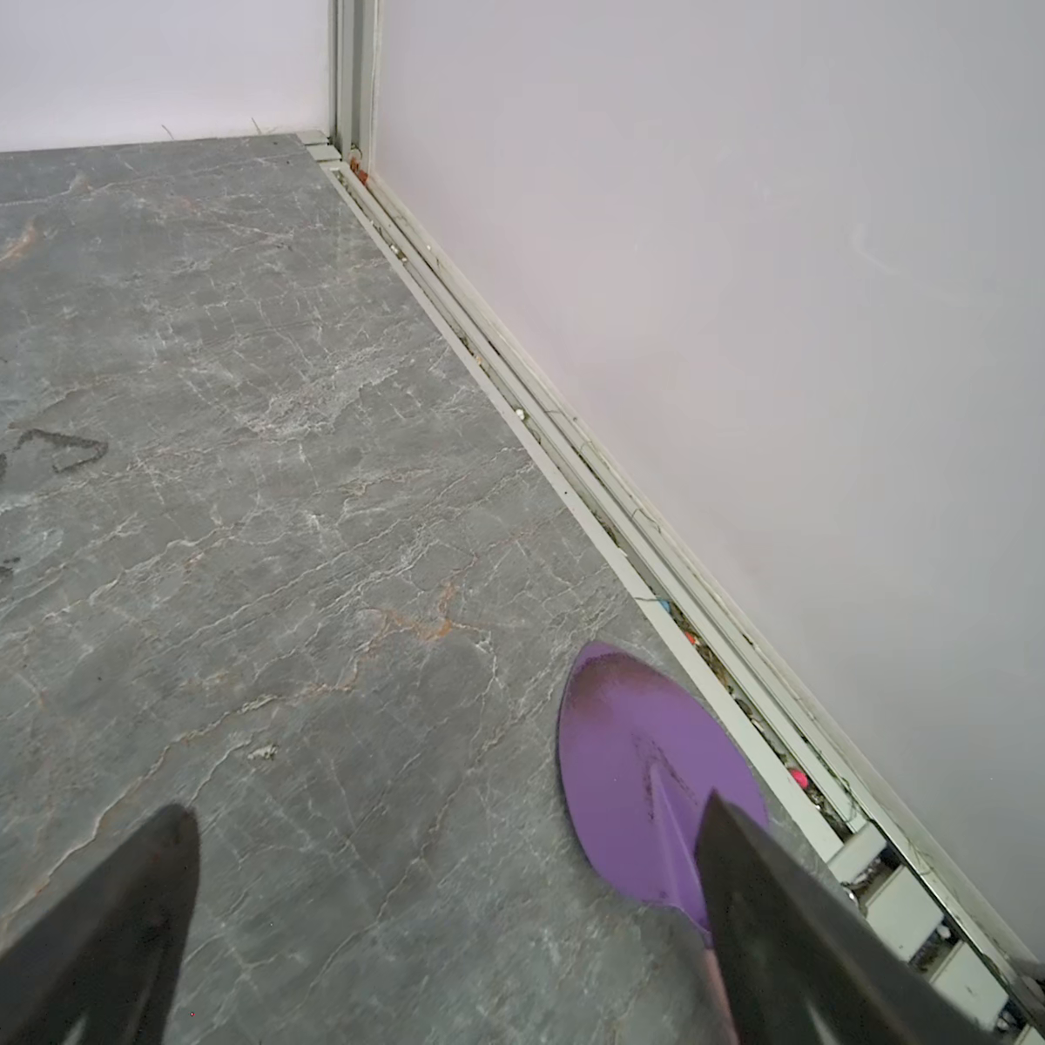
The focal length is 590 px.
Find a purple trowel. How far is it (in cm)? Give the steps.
Location: (644, 752)
Endpoints: (598, 872), (706, 706)
Span in the image = √((706 - 598)² + (872 - 706)²) = 198 px
Physical span ≈ 7.5 cm
Depth = focal length × physical span / span in the image = 590 × 7.5 / 198 = 22.3 cm
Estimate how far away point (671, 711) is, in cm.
24.1
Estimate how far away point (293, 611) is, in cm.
26.2
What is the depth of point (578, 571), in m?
0.30
